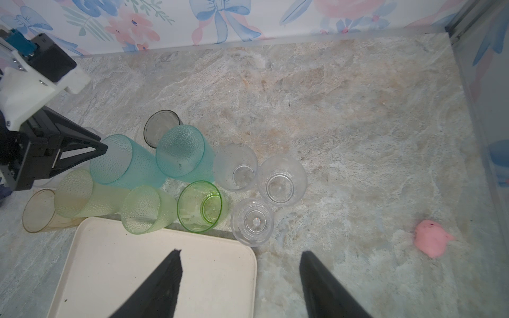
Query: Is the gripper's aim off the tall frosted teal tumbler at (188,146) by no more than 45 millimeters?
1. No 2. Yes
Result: 1
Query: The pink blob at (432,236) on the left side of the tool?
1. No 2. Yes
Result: 1
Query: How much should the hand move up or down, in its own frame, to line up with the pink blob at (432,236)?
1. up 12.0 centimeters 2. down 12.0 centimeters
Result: 2
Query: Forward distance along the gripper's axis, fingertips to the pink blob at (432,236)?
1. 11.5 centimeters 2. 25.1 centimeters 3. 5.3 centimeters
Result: 1
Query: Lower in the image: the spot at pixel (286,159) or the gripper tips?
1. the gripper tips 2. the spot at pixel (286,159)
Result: 1
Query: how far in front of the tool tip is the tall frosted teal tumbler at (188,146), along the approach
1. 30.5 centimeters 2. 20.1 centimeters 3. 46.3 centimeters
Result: 2
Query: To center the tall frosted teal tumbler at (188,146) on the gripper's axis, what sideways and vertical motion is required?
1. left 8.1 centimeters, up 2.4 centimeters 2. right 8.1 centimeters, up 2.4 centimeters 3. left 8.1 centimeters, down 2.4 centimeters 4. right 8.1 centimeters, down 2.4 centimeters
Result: 3
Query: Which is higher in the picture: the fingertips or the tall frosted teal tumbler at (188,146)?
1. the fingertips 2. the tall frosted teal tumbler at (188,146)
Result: 2
